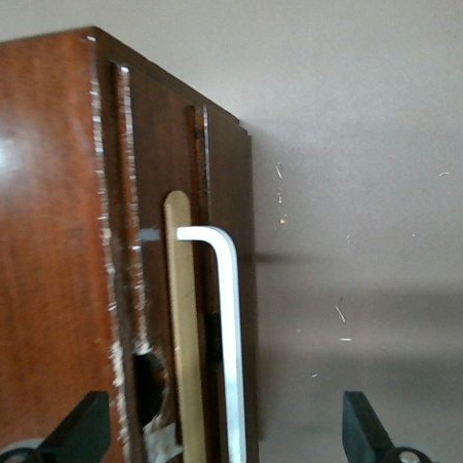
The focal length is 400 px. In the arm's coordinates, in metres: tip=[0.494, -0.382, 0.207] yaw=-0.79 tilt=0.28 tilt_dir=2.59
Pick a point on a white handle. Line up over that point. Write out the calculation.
White handle: at (227, 358)
Going straight down, the gripper lands at: (302, 282)
Gap right in the image ≈ -0.018 m
Gap up in the image ≈ -0.006 m
Image right, in the arm's axes = (cos(yaw), sin(yaw)) = (cos(-0.79), sin(-0.79)) = (0.704, -0.710)
Image up, in the arm's axes = (-sin(yaw), cos(yaw)) = (0.710, 0.704)
Move = gap right × image right + gap up × image up = -0.018 × (0.704, -0.710) + (-0.006) × (0.710, 0.704) = (-0.017, 0.009) m
New position = tip + move = (0.494, -0.382) + (-0.017, 0.009) = (0.477, -0.373) m
Length of the move = √((-0.017)² + 0.009²) = 0.019 m
Lined up already (within 0.02 m)? 0.019 < 0.02, so yes
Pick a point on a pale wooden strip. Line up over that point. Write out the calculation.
Pale wooden strip: at (184, 338)
Going straight down, the gripper lands at: (302, 282)
Gap right in the image ≈ -0.042 m
Gap up in the image ≈ 0.006 m, ignoring height (the point only appears below the landing spot because of the viewpoint)
Image right, in the arm's axes = (cos(yaw), sin(yaw)) = (cos(-0.79), sin(-0.79)) = (0.704, -0.710)
Image up, in the arm's axes = (-sin(yaw), cos(yaw)) = (0.710, 0.704)
Move = gap right × image right + gap up × image up = -0.042 × (0.704, -0.710) + 0.006 × (0.710, 0.704) = (-0.025, 0.034) m
New position = tip + move = (0.494, -0.382) + (-0.025, 0.034) = (0.469, -0.348) m
Length of the move = √((-0.025)² + 0.034²) = 0.042 m
Lined up already (within 0.02 m)? 0.042 ≥ 0.02, so no
